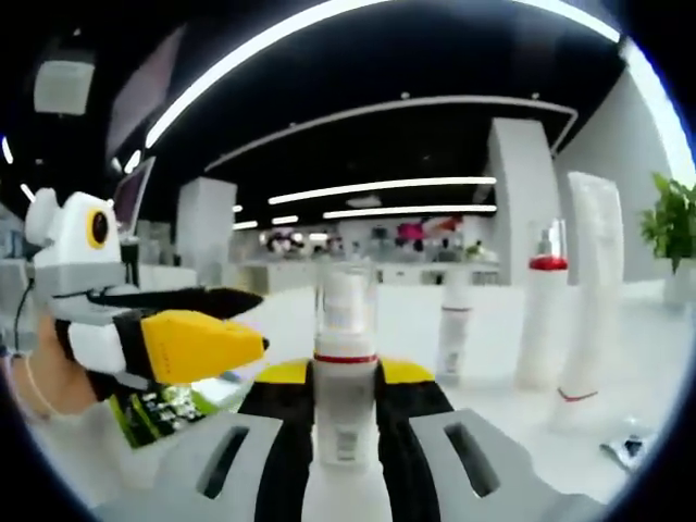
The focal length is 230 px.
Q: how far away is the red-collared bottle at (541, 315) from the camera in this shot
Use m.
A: Looks like 0.16 meters.
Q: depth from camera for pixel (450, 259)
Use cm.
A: The depth is 398 centimeters.
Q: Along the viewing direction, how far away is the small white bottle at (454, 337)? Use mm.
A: Estimated at 197 millimeters.
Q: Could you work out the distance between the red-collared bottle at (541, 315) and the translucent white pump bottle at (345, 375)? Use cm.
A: Looks like 20 centimeters.
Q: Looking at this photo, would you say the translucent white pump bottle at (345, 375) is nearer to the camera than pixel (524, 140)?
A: Yes.
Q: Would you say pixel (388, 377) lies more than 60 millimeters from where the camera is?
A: Yes.
